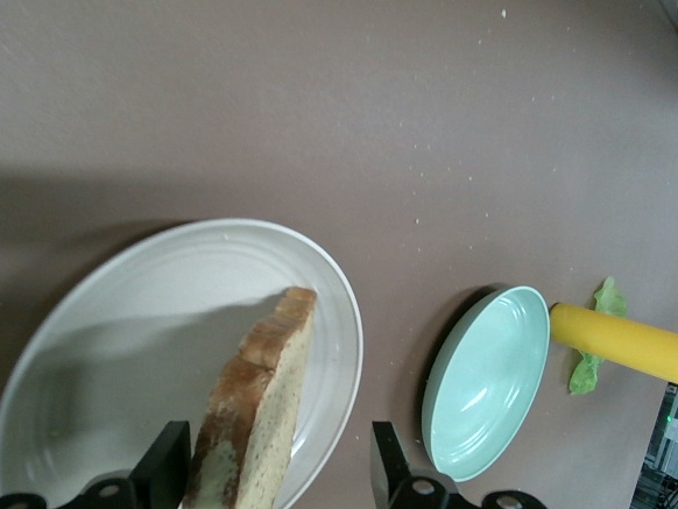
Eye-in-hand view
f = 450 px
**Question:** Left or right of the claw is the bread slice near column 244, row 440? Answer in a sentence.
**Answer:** With respect to the fingers, the bread slice near column 244, row 440 is located on the left.

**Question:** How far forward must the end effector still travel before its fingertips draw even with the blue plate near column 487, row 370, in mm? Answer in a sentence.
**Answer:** The along-axis distance from the fingertips to the blue plate near column 487, row 370 works out to 310 millimetres.

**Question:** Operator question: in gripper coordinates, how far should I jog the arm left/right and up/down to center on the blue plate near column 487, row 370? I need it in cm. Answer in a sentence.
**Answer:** The gripper should go 20.0 centimetres to the right and 7.2 centimetres down.

